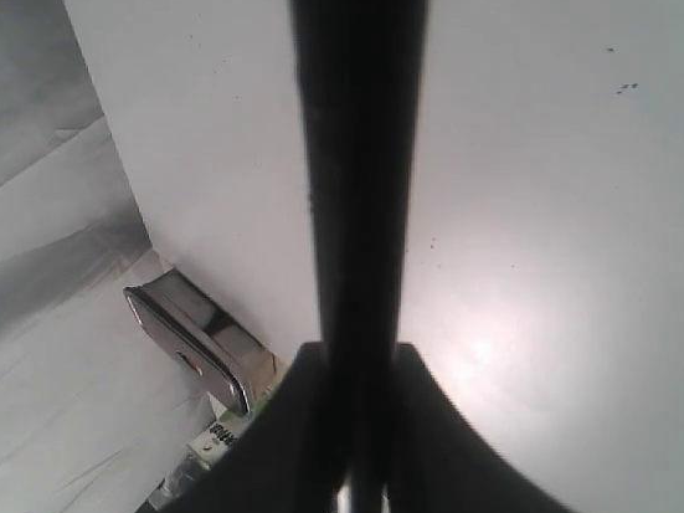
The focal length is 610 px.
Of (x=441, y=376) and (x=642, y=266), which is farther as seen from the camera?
(x=441, y=376)

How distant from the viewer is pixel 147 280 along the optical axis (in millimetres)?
1031

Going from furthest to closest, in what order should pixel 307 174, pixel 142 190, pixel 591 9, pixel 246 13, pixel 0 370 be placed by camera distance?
pixel 0 370 > pixel 142 190 > pixel 307 174 > pixel 246 13 > pixel 591 9

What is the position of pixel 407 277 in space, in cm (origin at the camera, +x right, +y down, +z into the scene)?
(4.7, 1.5, 43.5)

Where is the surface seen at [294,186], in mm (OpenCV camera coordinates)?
(-36, -53, 463)

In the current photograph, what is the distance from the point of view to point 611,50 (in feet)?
0.73

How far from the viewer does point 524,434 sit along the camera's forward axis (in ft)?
1.55

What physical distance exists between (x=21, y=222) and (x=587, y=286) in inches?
27.76

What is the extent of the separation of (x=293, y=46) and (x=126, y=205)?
0.64 metres

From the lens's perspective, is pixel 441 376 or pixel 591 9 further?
pixel 441 376

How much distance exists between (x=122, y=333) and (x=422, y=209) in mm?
902

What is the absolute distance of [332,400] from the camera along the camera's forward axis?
0.341ft

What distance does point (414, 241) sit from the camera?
397mm

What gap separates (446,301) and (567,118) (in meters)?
0.19

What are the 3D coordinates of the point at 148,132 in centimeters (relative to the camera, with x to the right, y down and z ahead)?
(-19.1, -12.3, 60.3)

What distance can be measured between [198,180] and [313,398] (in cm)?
52.8

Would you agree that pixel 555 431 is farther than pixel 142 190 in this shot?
No

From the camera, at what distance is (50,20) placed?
0.63 metres

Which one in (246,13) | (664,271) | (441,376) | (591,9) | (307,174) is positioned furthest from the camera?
(441,376)

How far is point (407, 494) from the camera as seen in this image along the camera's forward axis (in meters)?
0.09

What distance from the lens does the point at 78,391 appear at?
1.13 m

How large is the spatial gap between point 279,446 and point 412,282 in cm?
35.6

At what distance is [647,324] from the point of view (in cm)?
30.3
